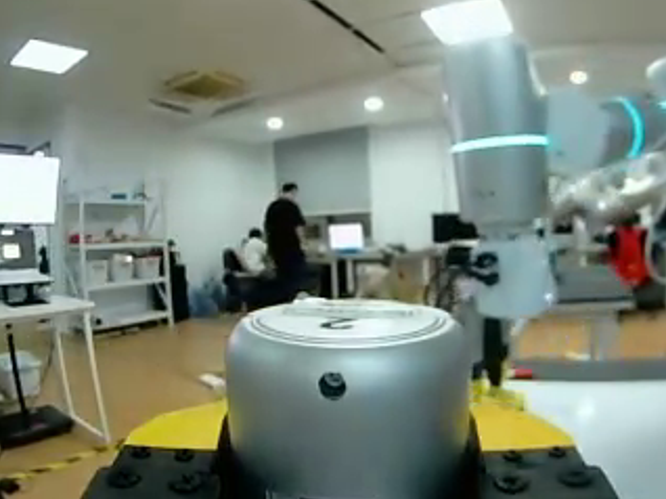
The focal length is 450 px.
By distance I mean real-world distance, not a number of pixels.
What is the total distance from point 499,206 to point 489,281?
7.2 centimetres

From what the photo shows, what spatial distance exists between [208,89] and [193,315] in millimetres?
2809

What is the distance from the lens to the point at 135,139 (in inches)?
194.59

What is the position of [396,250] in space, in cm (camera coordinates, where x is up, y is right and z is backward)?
(-1.7, 78.3, -542.5)

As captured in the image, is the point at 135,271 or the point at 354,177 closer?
the point at 135,271

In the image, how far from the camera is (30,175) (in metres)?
1.90

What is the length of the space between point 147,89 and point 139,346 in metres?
2.62

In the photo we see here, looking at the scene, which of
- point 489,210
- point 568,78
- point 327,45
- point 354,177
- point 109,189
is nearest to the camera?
point 489,210

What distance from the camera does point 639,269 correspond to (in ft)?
11.74

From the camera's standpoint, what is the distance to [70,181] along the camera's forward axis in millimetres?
4289

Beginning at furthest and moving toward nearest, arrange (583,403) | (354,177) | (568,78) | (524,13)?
(354,177) → (568,78) → (524,13) → (583,403)

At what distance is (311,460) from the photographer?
0.256ft

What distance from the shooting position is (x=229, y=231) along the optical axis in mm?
6038

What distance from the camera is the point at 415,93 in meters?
4.56

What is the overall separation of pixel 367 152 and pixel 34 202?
4.29 metres

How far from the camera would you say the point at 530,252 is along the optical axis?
0.40 meters

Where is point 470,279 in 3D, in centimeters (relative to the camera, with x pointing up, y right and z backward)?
(-3.1, 13.4, -42.0)

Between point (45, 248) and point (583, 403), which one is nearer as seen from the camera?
point (583, 403)

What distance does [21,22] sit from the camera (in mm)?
2381

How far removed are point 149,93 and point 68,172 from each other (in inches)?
50.56

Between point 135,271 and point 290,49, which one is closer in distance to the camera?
point 290,49

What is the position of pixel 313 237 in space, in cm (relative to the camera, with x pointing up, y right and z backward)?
(15.1, -26.4, -590.1)

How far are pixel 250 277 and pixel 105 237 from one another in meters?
1.85
